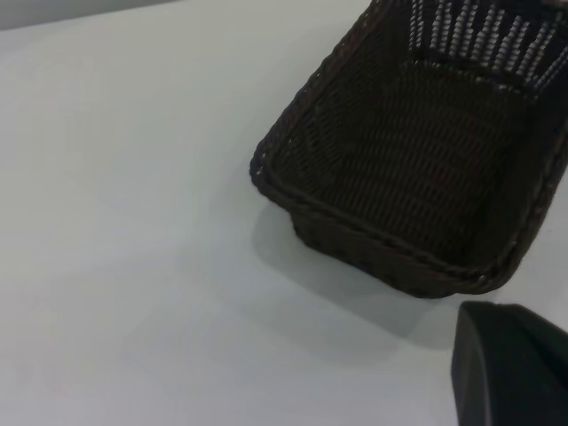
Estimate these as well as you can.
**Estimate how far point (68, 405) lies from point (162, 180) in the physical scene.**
Looks like 22.7 cm.

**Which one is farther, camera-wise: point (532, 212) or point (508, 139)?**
My answer is point (508, 139).

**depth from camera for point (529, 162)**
Estimated at 47.5 cm.

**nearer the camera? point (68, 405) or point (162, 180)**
Looks like point (68, 405).

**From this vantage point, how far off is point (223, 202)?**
53.8 cm from the camera.

